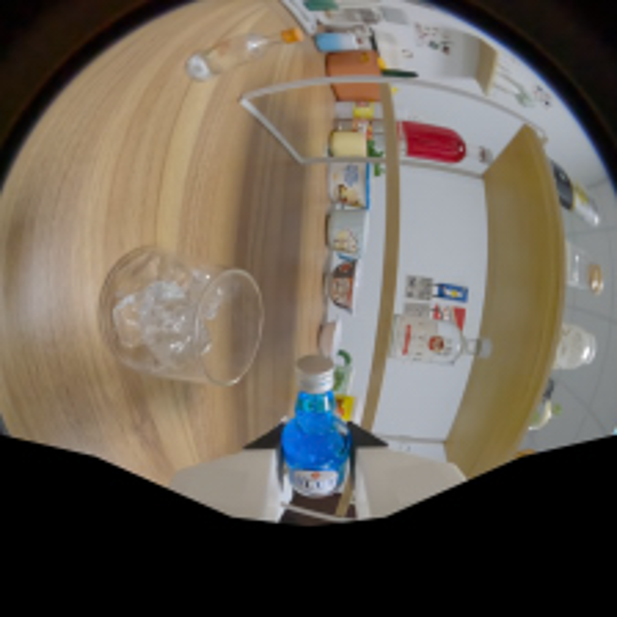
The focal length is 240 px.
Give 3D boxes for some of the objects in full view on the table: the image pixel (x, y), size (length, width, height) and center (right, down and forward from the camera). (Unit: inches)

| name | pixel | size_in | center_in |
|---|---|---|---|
| clear glass cup | [161, 315] | [2.9, 2.7, 3.0] | [-3.1, 0.3, 4.9] |

